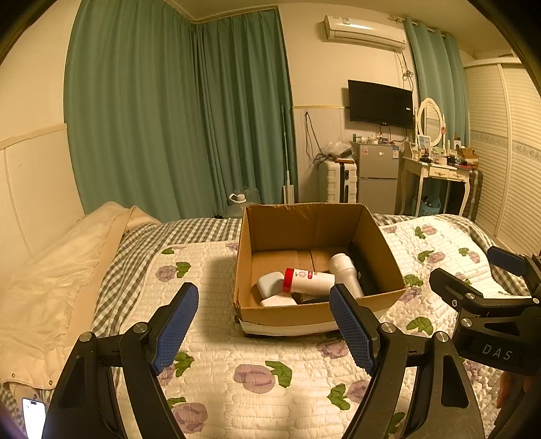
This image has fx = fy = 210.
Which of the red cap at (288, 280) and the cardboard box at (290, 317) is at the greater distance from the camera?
The red cap
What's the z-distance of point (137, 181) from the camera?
109 cm
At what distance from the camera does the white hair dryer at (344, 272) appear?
31 cm
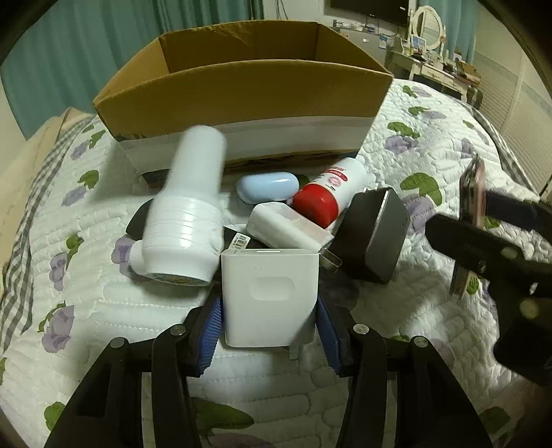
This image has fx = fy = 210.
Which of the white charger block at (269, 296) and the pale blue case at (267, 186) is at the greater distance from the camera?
The pale blue case
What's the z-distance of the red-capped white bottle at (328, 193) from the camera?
15 cm
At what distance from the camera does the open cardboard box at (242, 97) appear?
10 cm
